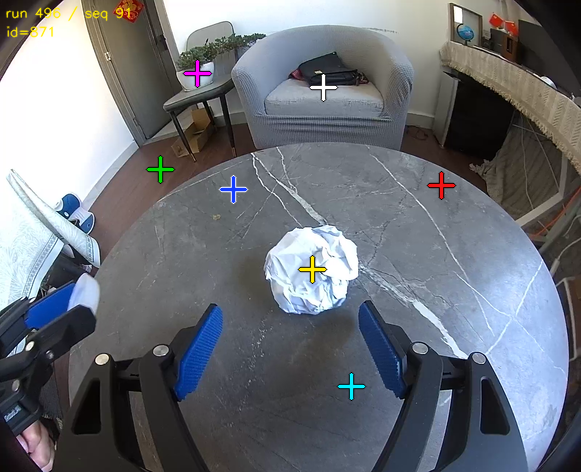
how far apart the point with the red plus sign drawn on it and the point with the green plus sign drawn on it 1.604 m
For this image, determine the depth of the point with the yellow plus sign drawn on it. 0.104 m
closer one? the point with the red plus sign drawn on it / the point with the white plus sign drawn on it the point with the red plus sign drawn on it
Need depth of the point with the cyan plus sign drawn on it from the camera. 0.101 m
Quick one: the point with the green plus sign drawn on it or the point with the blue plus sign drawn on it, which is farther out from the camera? the point with the green plus sign drawn on it
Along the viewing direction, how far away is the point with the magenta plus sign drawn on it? 0.844 m
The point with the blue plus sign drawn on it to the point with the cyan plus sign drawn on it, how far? 0.189 m
